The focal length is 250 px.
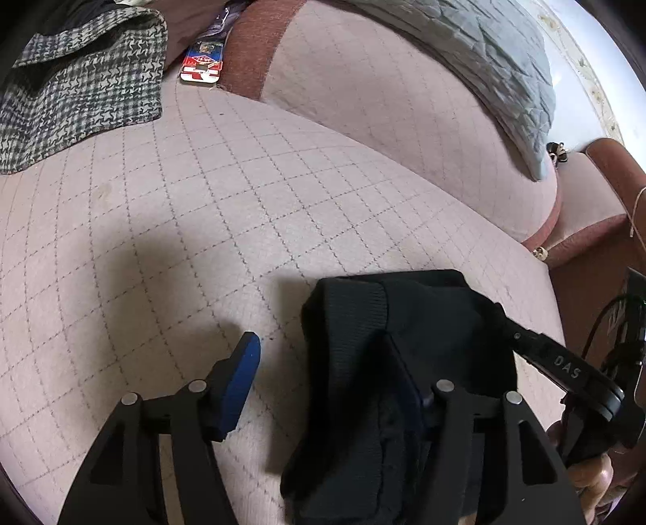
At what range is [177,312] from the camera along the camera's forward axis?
12.9 cm

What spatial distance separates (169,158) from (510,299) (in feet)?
1.530

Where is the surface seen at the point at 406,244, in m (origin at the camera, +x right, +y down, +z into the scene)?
(0.086, -0.027, 0.241)

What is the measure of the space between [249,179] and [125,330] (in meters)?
0.155

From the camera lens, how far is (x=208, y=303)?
0.140m

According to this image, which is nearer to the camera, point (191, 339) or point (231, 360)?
point (231, 360)

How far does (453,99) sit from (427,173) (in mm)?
139

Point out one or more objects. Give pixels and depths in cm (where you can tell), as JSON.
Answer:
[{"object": "checked cloth", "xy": [81, 85]}, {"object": "grey quilt", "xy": [485, 53]}, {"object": "pink sofa seat", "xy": [202, 210], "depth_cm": 16.7}, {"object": "ribbed band", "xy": [351, 319]}, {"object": "pants", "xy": [404, 364], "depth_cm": 8.8}]

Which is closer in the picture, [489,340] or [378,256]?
[489,340]

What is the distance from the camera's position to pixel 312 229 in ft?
0.658

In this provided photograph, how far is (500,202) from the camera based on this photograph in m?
0.382

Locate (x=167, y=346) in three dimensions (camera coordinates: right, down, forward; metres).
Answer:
(-0.089, 0.043, 0.118)

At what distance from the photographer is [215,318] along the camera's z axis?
13.8cm

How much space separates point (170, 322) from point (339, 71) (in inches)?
13.95

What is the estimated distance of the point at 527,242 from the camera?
45.2 centimetres

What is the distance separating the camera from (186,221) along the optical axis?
0.517 ft

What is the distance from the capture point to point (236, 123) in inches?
9.18

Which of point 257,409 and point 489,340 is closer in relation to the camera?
point 257,409
